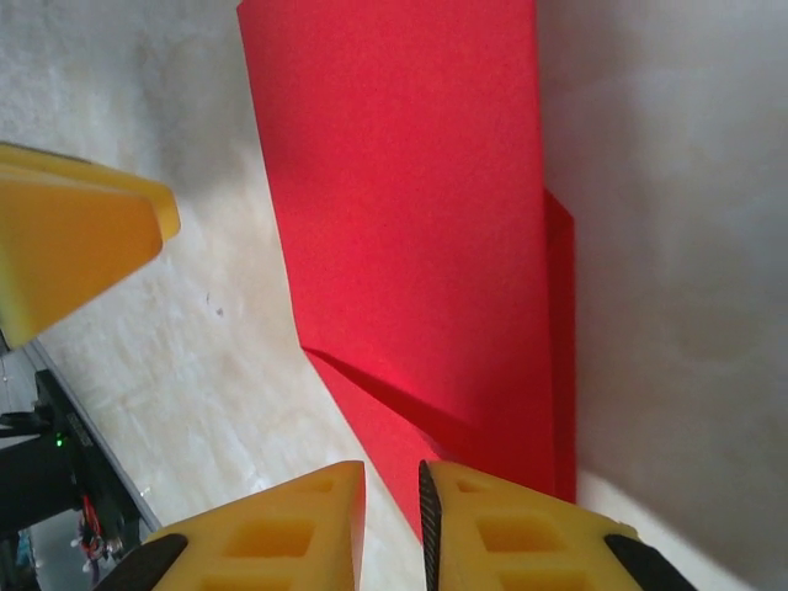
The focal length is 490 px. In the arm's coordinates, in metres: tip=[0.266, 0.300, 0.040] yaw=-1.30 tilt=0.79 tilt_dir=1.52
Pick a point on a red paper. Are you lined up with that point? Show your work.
Red paper: at (398, 107)
Spot straight below the gripper: (447, 452)
Offset right in the picture ~ -0.009 m
Offset up in the picture ~ 0.071 m
Picture right, in the arm's axes = (cos(yaw), sin(yaw)) = (cos(-1.30), sin(-1.30)) = (0.267, -0.964)
Picture up, in the arm's axes = (-sin(yaw), cos(yaw)) = (0.964, 0.267)
Move = offset right * picture right + offset up * picture up = -0.009 * (0.267, -0.964) + 0.071 * (0.964, 0.267) = (0.066, 0.028) m
Target = tip + move = (0.266, 0.300) + (0.066, 0.028) = (0.332, 0.328) m
Length of the move = sqrt(0.066**2 + 0.028**2) = 0.072 m
Lined up (within 0.02 m)? 0.072 >= 0.02, so no
